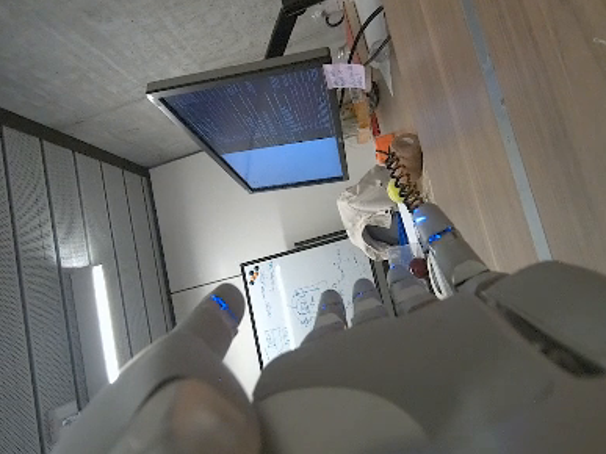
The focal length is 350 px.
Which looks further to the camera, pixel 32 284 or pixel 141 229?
pixel 141 229

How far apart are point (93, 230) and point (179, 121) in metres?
1.35

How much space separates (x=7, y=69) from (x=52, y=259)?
2.354 ft

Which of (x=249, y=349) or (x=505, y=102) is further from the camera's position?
(x=249, y=349)

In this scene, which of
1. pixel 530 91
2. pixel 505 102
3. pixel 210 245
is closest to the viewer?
pixel 530 91

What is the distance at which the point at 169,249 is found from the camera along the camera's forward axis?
2325mm

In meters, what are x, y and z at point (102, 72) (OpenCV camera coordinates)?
(-0.816, -0.576, 1.410)

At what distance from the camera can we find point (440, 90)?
36.6 centimetres

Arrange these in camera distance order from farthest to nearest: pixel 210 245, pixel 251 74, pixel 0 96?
pixel 210 245 > pixel 0 96 > pixel 251 74

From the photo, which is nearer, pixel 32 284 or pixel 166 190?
pixel 32 284

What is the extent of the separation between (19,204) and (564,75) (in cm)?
182.5

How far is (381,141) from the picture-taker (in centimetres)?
98.7

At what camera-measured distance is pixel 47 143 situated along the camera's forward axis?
1.63 meters

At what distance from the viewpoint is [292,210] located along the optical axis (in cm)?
216.7

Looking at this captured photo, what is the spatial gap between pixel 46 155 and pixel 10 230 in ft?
1.30

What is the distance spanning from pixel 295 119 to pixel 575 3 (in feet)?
2.20

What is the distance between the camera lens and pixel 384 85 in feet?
3.09

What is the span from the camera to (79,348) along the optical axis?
156.6cm

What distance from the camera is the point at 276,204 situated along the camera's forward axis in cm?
219.8

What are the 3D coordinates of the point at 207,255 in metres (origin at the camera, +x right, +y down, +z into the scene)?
(-0.631, 0.176, 2.274)

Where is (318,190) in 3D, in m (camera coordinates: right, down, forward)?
(0.094, -0.208, 2.143)

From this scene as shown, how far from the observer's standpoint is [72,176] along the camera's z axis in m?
1.74

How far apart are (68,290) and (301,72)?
1.53m
